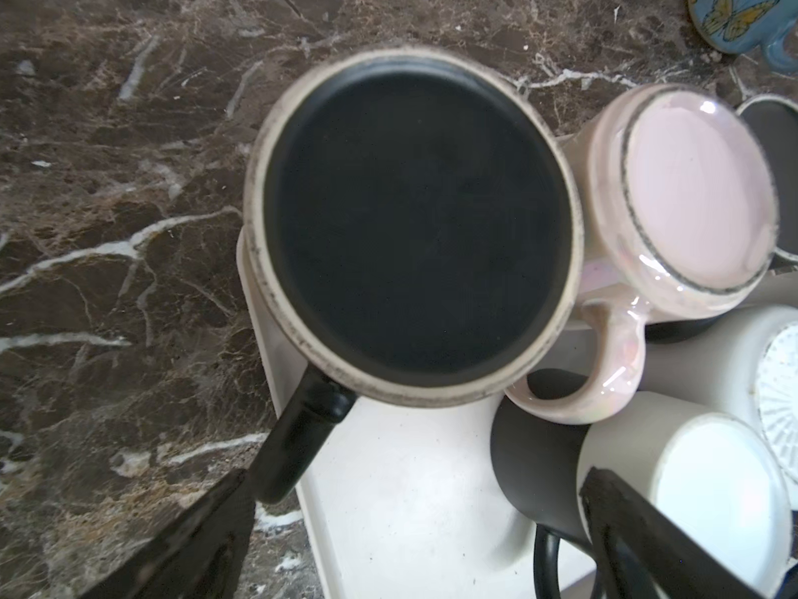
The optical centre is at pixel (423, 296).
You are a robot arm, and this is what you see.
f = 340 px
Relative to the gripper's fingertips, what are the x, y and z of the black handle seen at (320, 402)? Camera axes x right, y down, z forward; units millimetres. (-29, -23, 6)
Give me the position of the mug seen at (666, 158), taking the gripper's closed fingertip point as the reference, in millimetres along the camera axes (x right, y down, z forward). (87, -97, 23)
